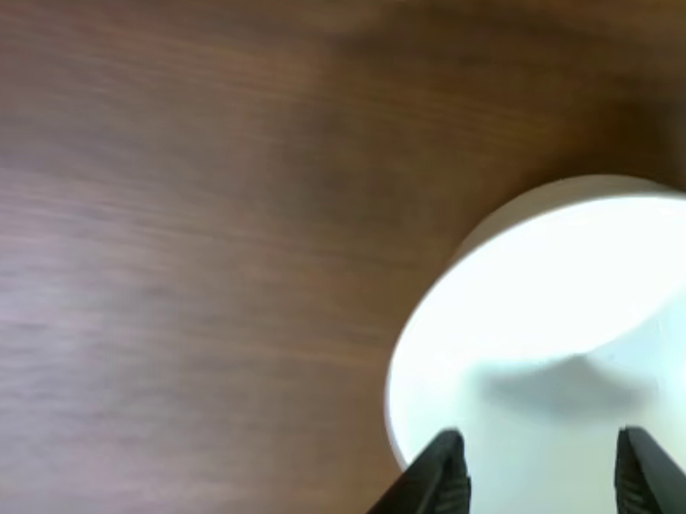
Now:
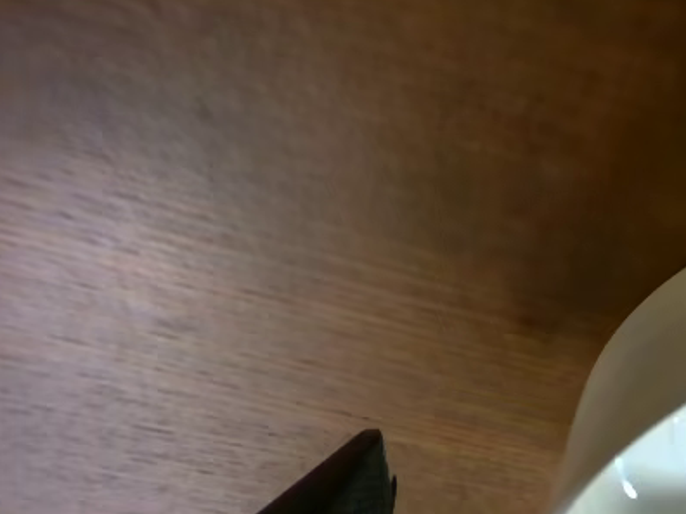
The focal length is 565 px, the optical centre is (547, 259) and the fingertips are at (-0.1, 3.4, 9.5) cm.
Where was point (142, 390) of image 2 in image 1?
[131, 341]
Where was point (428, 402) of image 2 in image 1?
[339, 327]
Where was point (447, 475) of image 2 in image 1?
[359, 380]
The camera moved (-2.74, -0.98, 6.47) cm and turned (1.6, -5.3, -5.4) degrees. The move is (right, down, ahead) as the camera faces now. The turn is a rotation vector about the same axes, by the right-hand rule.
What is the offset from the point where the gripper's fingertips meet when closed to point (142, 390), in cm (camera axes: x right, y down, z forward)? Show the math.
In image 1: (131, 341)
Lens distortion: small
With the camera's turn undone = (131, 341) rotated by (-1.6, 5.3, 5.4) degrees = (199, 317)
Disparity in y = 317 - 390 = -73 px
Pixels from centre = 317 - 259 = 58 px
Depth = (focal length · move down - pixels from centre · move ahead) / disparity = (565 · (-0.98) - 58 · 6.47) / (-73) = (-553.7 - 375.26) / (-73) = -928.96 / (-73) = 12.7 cm
Right of the camera = (x - centre x) · depth / focal length = (142 - 547) · 12.7 / 565 = -9.1 cm
Down from the camera = (y - centre y) · depth / focal length = (390 - 259) · 12.7 / 565 = 2.9 cm
From the fingertips = (right, down, depth) - fingertips = (-9.1, 2.9, 12.7) - (-0.1, 3.4, 9.5) = (-9.0, -0.5, 3.2) cm
Between the fingers? no
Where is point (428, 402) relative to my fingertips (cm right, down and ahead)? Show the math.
In image 1: (339, 327)
Lens distortion: small
With the camera's turn undone = (339, 327) rotated by (-1.6, 5.3, 5.4) degrees = (390, 324)
Disparity in y = 324 - 402 = -78 px
Pixels from centre = 324 - 259 = 65 px
Depth = (focal length · move down - pixels from centre · move ahead) / disparity = (565 · (-0.98) - 65 · 6.47) / (-78) = (-553.7 - 420.55) / (-78) = -974.25 / (-78) = 12.5 cm
Right of the camera = (x - centre x) · depth / focal length = (428 - 547) · 12.5 / 565 = -2.6 cm
Down from the camera = (y - centre y) · depth / focal length = (402 - 259) · 12.5 / 565 = 3.2 cm
From the fingertips = (right, down, depth) - fingertips = (-2.6, 3.2, 12.5) - (-0.1, 3.4, 9.5) = (-2.5, -0.2, 3.0) cm
Between the fingers? no
